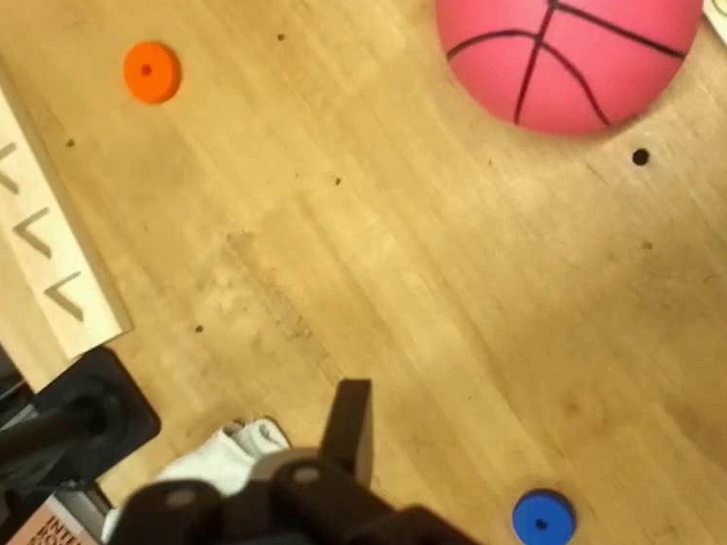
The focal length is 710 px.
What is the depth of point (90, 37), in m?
0.460
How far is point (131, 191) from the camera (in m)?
0.474
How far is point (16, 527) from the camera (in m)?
1.019
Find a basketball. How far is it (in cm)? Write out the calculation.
Pixel: (565, 27)
Edges: (442, 45), (689, 45)
Span in the image = 689 - 442 = 247 px
Real span ≈ 11.5 cm
Distance from the camera = focal length · real span / span in the image = 710 · 11.5 / 247 = 33.1 cm
